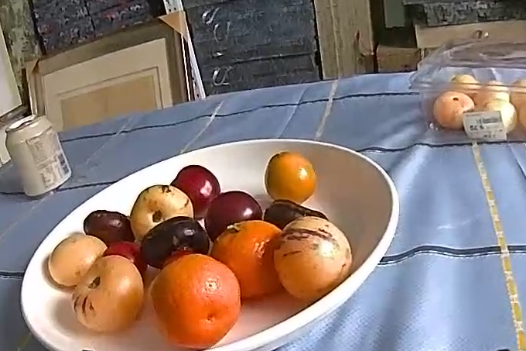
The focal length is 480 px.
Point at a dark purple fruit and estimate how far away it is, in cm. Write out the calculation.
Position in the image: (175, 235)
Opposite edges: (141, 251), (205, 230)
Size in pixels = sqrt((205 - 141)**2 + (251 - 230)**2) = 67 px
Actual size ~ 4.2 cm
Depth = focal length * actual size / size in pixels = 480 * 4.2 / 67 = 30.1 cm
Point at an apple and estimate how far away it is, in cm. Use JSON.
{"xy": [192, 180], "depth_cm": 35.0}
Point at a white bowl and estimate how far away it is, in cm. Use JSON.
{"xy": [355, 194], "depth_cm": 33.0}
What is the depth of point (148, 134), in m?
0.614
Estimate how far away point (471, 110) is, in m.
0.416
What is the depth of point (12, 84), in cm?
145.1
